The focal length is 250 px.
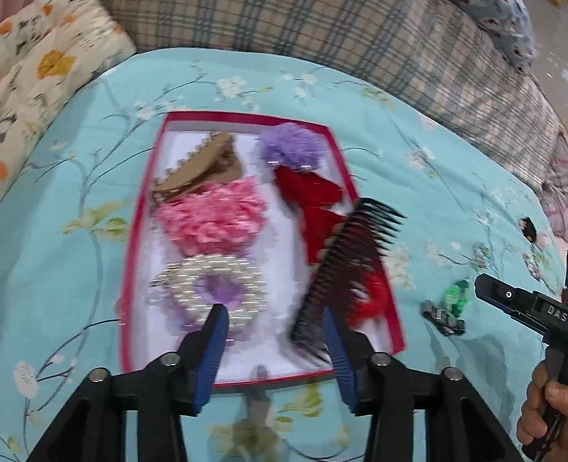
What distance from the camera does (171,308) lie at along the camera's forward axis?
0.17m

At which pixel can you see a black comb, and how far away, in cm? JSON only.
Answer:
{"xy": [345, 263], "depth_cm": 19.8}

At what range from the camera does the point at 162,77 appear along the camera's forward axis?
306 millimetres

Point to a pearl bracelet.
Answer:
(209, 288)

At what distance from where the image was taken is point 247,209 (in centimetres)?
20.8

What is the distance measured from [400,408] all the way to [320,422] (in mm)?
132

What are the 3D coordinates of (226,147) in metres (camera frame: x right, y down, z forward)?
(-0.052, -0.078, 0.223)

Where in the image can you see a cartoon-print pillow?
(11, 86)

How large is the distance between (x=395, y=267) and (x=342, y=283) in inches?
3.85

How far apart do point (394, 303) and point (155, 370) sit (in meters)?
0.19

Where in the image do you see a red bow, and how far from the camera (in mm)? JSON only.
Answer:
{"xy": [312, 193], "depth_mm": 253}

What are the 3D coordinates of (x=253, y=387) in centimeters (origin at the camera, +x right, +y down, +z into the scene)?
(-2.1, 10.9, 15.2)

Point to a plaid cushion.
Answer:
[329,20]

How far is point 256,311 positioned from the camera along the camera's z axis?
0.534 ft

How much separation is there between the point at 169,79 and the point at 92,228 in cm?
25.8

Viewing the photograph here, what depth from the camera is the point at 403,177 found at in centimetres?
35.9

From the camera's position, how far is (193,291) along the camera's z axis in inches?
6.08

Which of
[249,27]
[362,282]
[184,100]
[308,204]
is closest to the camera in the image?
[362,282]

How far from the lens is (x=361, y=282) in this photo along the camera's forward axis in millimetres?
197

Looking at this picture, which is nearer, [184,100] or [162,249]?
[162,249]

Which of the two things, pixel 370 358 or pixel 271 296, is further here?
pixel 271 296

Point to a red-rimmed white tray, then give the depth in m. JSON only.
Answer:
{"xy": [139, 239], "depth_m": 0.187}

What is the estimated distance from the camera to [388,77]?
414mm
